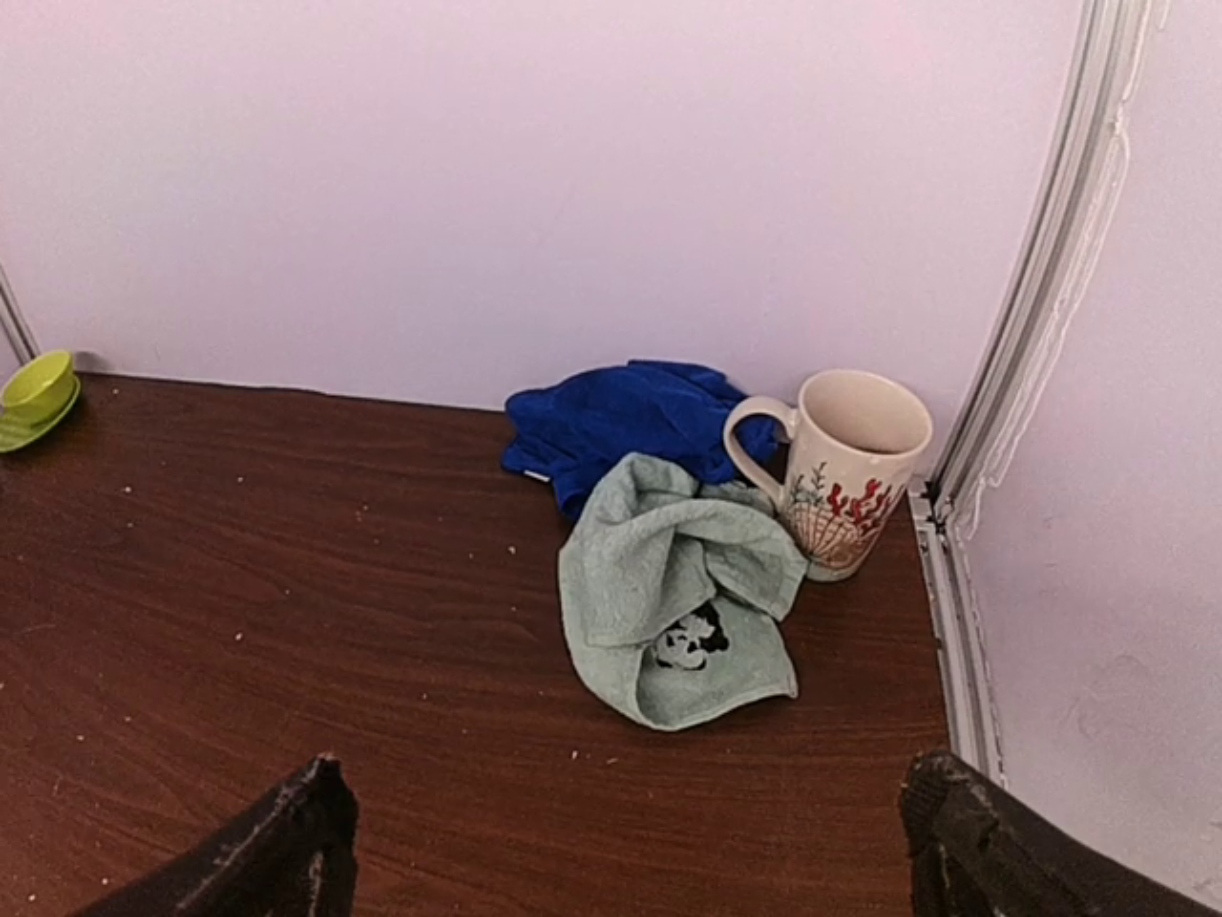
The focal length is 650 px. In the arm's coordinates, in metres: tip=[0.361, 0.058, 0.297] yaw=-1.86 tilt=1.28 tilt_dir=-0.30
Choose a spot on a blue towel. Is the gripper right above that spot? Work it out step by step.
Blue towel: pixel (659, 409)
Going straight down, the gripper lands: below the picture
Gap right in the picture: about 0.032 m
Gap up in the picture: about 0.365 m
Picture right, in the arm's axes = (cos(yaw), sin(yaw)) = (cos(-1.86), sin(-1.86)) = (-0.285, -0.958)
Picture up, in the arm's axes = (-sin(yaw), cos(yaw)) = (0.958, -0.285)
Move = gap right * picture right + gap up * picture up = 0.032 * (-0.285, -0.958) + 0.365 * (0.958, -0.285) = (0.341, -0.135) m
Goal = tip + move = (0.361, 0.058) + (0.341, -0.135) = (0.702, -0.077) m
Distance to move = sqrt(0.341^2 + (-0.135)^2) = 0.367 m
Lined up (within 0.02 m)? 0.367 >= 0.02, so no
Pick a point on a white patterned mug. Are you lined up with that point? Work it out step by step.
White patterned mug: pixel (860, 430)
Going straight down, the gripper lands: below the picture
Gap right in the picture: about 0.173 m
Gap up in the picture: about 0.311 m
Picture right, in the arm's axes = (cos(yaw), sin(yaw)) = (cos(-1.86), sin(-1.86)) = (-0.285, -0.958)
Picture up, in the arm's axes = (-sin(yaw), cos(yaw)) = (0.958, -0.285)
Move = gap right * picture right + gap up * picture up = 0.173 * (-0.285, -0.958) + 0.311 * (0.958, -0.285) = (0.249, -0.254) m
Goal = tip + move = (0.361, 0.058) + (0.249, -0.254) = (0.610, -0.196) m
Distance to move = sqrt(0.249^2 + (-0.254)^2) = 0.356 m
Lined up (within 0.02 m)? 0.356 >= 0.02, so no
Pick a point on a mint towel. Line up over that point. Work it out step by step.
Mint towel: pixel (680, 574)
Going straight down, the gripper lands: below the picture
Gap right in the picture: about 0.042 m
Gap up in the picture: about 0.238 m
Picture right, in the arm's axes = (cos(yaw), sin(yaw)) = (cos(-1.86), sin(-1.86)) = (-0.285, -0.958)
Picture up, in the arm's axes = (-sin(yaw), cos(yaw)) = (0.958, -0.285)
Move = gap right * picture right + gap up * picture up = 0.042 * (-0.285, -0.958) + 0.238 * (0.958, -0.285) = (0.216, -0.108) m
Goal = tip + move = (0.361, 0.058) + (0.216, -0.108) = (0.577, -0.050) m
Distance to move = sqrt(0.216^2 + (-0.108)^2) = 0.241 m
Lined up already (within 0.02 m)? 0.241 >= 0.02, so no
